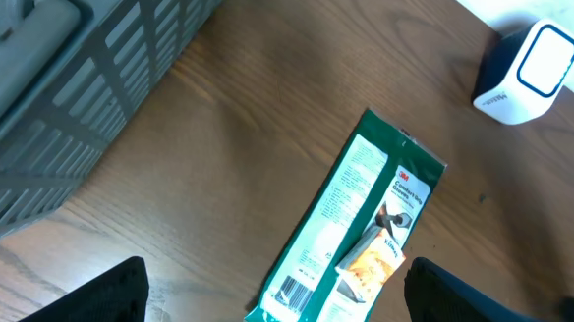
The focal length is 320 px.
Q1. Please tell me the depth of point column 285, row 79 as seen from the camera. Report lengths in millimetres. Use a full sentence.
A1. Measured from the camera, point column 285, row 79 is 402 millimetres away.

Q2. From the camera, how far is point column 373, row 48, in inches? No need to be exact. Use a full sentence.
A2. The range from the camera to point column 373, row 48 is 18 inches.

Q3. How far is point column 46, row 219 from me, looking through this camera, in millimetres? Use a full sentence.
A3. The depth of point column 46, row 219 is 308 millimetres.

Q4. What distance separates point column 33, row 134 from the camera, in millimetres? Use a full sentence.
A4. The z-distance from the camera to point column 33, row 134 is 138 millimetres.

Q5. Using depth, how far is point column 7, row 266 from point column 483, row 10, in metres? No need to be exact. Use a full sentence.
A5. In the real scene, point column 7, row 266 and point column 483, row 10 are separated by 0.70 metres, point to point.

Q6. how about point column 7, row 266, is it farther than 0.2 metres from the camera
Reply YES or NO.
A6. YES

